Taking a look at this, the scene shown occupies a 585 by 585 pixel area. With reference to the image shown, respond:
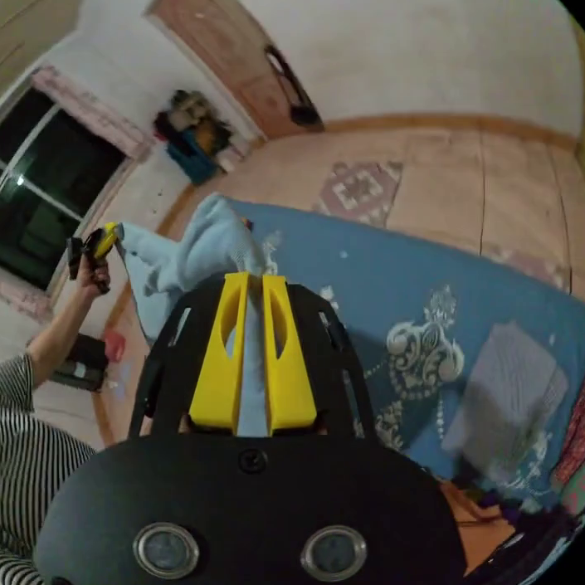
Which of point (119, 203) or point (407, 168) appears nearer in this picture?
point (407, 168)

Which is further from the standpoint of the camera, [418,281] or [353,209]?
[353,209]

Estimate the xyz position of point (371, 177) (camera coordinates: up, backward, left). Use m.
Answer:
(0.780, -1.476, -0.572)

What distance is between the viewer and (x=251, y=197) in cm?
205.3

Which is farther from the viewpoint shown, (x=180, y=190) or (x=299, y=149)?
(x=180, y=190)

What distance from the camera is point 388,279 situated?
681mm

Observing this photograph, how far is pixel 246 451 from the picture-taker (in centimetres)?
4.7

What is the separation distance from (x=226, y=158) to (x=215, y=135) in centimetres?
31.9

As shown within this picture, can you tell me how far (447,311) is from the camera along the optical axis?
1.859ft

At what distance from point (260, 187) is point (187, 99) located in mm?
1351

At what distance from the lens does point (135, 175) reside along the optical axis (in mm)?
2223

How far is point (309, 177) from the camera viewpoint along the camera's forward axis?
178.9 cm

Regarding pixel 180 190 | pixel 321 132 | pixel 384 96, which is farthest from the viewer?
pixel 180 190

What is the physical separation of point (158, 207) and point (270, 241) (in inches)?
97.94

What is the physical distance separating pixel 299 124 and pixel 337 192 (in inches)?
36.87

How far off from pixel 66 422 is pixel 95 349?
1010 mm

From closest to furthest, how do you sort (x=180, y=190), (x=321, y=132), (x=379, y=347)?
1. (x=379, y=347)
2. (x=321, y=132)
3. (x=180, y=190)

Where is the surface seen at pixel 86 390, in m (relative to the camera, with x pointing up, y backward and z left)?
(-1.377, -2.143, 2.679)

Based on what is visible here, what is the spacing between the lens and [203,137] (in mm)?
2160

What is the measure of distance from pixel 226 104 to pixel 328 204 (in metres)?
1.770

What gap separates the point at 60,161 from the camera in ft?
5.183

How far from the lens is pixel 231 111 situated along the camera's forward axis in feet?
6.760

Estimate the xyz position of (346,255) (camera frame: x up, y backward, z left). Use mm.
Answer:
(125, -780, -185)
